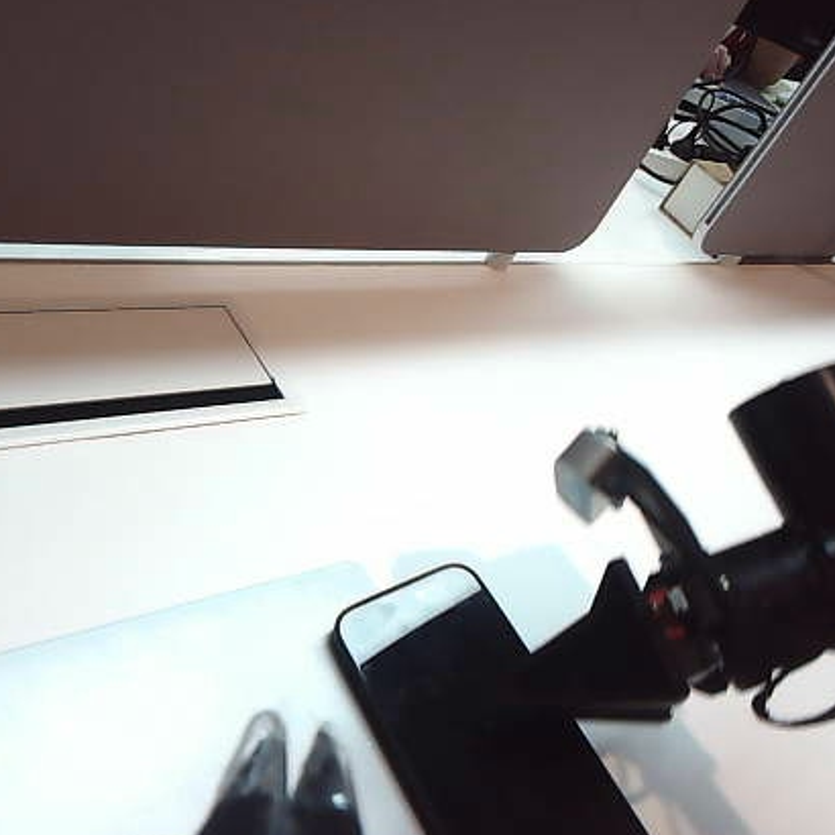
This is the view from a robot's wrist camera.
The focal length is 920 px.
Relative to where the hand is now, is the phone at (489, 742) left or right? That's right.
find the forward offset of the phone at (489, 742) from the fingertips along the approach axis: Around 236 mm forward.
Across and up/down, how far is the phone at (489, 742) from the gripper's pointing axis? You'd move 56 mm right and 271 mm down.
